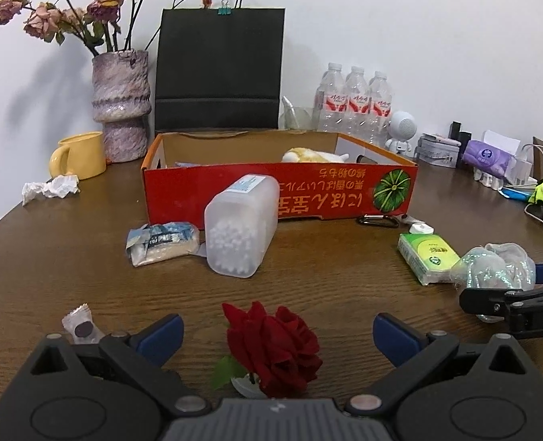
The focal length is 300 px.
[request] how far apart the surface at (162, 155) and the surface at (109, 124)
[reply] The distance is about 8.4 inches.
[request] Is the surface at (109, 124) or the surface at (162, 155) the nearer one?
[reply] Going with the surface at (162, 155).
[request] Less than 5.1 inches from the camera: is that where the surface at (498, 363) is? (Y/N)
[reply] Y
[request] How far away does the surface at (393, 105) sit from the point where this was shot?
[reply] Looks like 28.9 inches.
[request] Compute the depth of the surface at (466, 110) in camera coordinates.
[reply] About 29.9 inches from the camera.
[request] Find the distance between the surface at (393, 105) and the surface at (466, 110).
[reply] The distance is about 11.3 inches.
